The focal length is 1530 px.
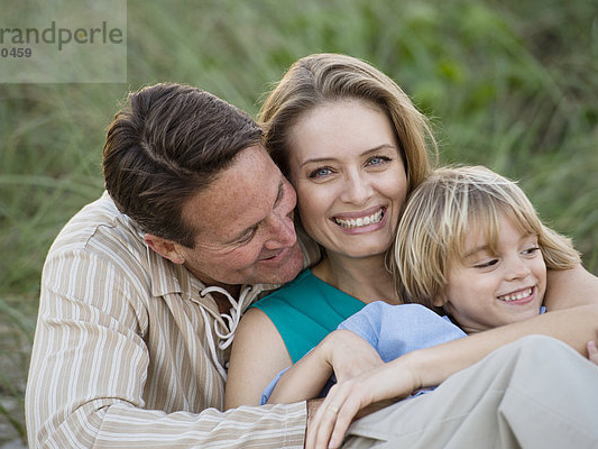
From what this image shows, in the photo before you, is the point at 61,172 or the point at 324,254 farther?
the point at 61,172

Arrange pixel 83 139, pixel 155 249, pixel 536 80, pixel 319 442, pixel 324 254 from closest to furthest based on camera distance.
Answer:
pixel 319 442 < pixel 155 249 < pixel 324 254 < pixel 83 139 < pixel 536 80

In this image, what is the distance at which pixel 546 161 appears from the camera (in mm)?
9755

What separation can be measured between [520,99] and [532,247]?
21.0ft

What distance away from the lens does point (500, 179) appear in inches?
200

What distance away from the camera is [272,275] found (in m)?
5.22

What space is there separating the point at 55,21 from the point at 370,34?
2279mm

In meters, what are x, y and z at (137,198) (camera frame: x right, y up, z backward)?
(-0.51, 0.08, -4.79)

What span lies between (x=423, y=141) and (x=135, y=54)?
17.6 ft

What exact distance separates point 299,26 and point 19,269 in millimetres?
4119

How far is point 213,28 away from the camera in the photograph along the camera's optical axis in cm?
1133

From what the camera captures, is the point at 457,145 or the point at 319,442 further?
the point at 457,145

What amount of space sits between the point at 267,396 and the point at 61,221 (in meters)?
3.66

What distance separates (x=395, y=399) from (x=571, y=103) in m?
6.72

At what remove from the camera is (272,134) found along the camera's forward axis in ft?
17.7

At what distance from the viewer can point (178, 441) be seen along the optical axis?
13.2 feet

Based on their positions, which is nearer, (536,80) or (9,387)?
(9,387)

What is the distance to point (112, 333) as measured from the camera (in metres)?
4.36

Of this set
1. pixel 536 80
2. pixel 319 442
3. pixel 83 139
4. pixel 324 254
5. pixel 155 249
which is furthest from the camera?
pixel 536 80

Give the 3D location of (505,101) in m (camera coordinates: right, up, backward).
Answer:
(1.50, 0.89, -11.12)

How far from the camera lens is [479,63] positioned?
457 inches

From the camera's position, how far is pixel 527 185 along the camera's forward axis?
28.2 feet

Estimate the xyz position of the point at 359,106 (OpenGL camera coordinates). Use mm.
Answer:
(206, 402, -5200)
